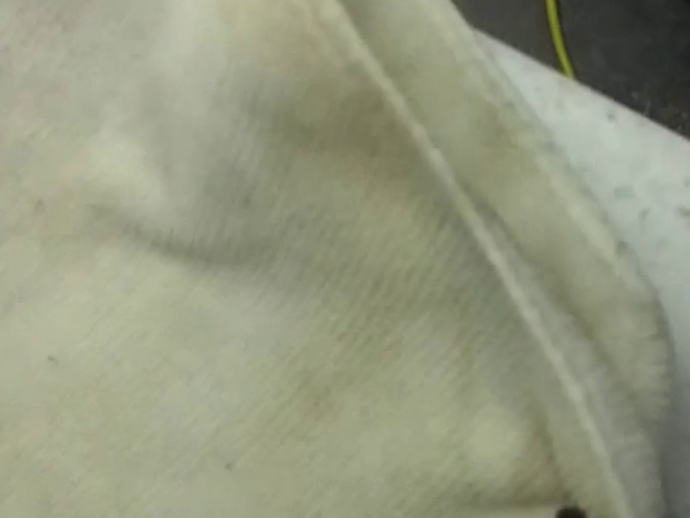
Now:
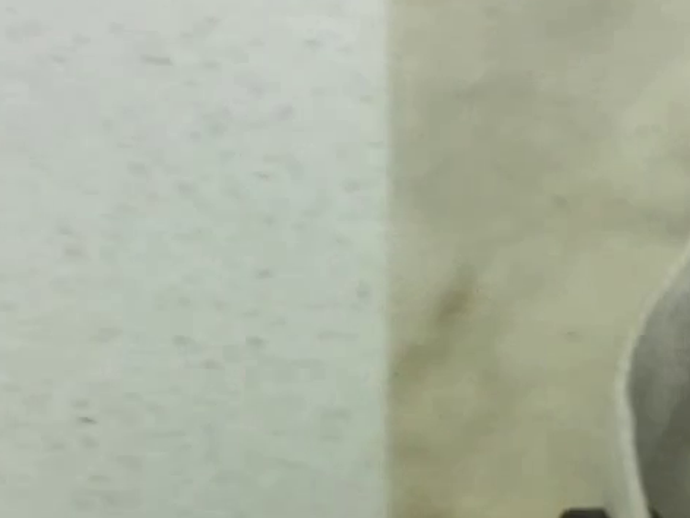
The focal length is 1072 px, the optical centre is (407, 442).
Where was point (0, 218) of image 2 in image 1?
out of view
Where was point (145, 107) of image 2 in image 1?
out of view
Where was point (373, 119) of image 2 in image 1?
out of view
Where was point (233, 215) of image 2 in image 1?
out of view
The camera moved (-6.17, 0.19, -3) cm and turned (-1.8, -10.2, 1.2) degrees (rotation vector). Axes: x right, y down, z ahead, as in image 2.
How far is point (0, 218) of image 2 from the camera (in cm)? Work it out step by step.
Same point in image 1: out of view, so can't triangulate
Estimated depth ~ 28.4 cm
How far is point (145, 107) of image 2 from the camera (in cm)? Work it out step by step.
Same point in image 1: out of view, so can't triangulate
Estimated depth ~ 26.7 cm
